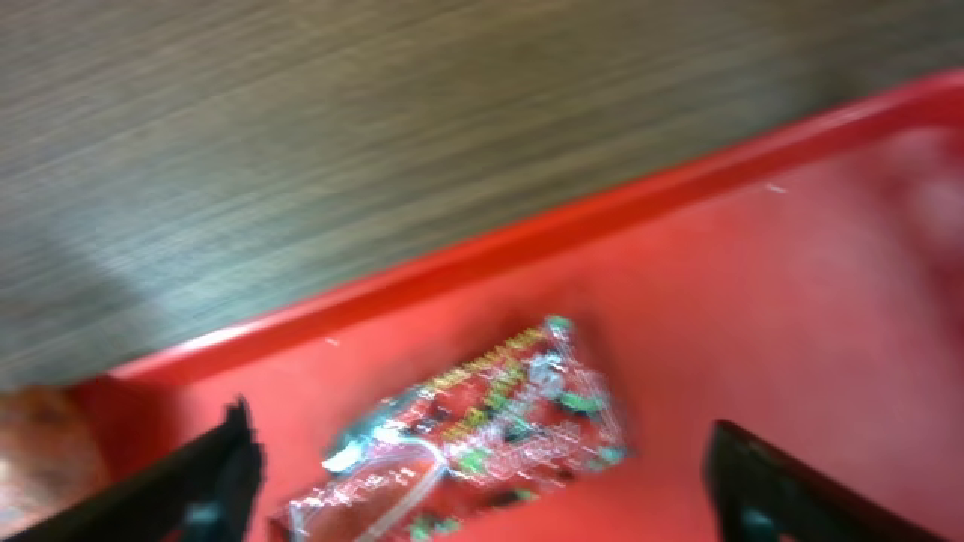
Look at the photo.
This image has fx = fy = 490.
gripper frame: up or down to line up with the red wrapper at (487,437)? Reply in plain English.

In the end effector's frame, the vertical direction toward the red wrapper at (487,437) is down.

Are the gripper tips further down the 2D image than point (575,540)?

No.

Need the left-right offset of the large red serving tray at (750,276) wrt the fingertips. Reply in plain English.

For the fingers to line up with the large red serving tray at (750,276), the hand should shift 0.100 m to the right.

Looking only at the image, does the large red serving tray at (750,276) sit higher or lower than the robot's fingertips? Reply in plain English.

The large red serving tray at (750,276) is higher in the image.

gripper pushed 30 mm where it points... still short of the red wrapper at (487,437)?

yes

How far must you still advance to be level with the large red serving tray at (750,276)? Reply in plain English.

The approach-axis offset between the TCP and the large red serving tray at (750,276) is 0.091 m.

